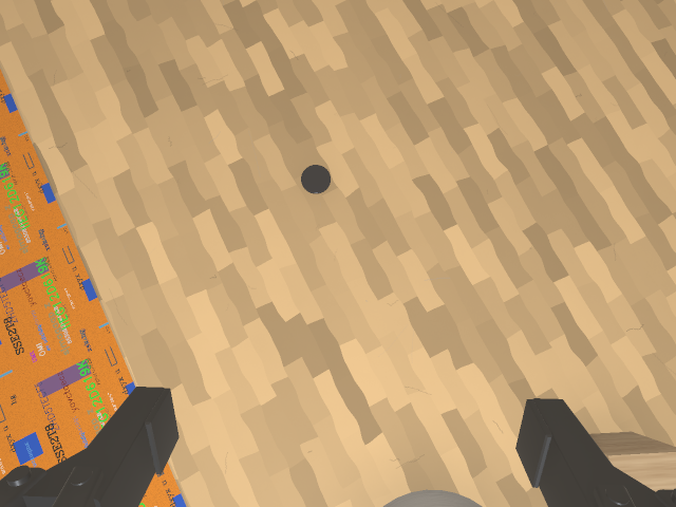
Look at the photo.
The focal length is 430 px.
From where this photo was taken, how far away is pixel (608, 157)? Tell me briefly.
The depth is 0.274m.

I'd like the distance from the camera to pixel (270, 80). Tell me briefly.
Around 0.279m.

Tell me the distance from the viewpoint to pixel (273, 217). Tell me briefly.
Somewhere near 0.263m.

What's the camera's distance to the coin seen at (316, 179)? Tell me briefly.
Approximately 0.266m.

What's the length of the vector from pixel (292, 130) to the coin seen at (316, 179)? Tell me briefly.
It comes to 0.037m.

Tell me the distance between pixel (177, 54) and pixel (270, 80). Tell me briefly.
Roughly 0.064m.

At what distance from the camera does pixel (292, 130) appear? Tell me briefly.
Approximately 0.273m.

